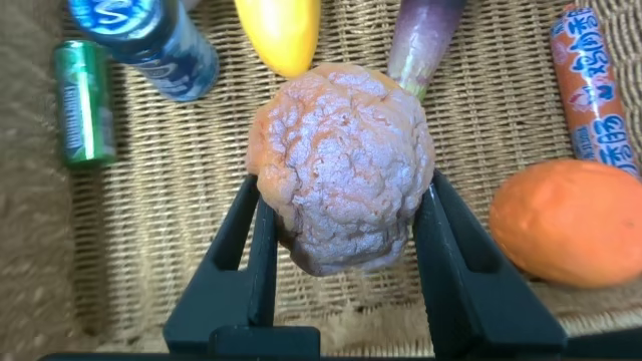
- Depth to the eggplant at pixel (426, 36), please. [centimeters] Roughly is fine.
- The eggplant at pixel (426, 36) sits about 20 centimeters away.
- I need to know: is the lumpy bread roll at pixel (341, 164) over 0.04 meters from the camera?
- yes
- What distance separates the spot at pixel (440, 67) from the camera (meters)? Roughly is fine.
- Looks like 0.24 meters.
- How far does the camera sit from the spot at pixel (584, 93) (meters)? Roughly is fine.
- 0.22 meters from the camera.
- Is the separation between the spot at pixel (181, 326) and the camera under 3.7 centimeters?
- no
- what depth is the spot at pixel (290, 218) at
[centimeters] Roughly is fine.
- The camera is 9 centimeters from the spot at pixel (290, 218).
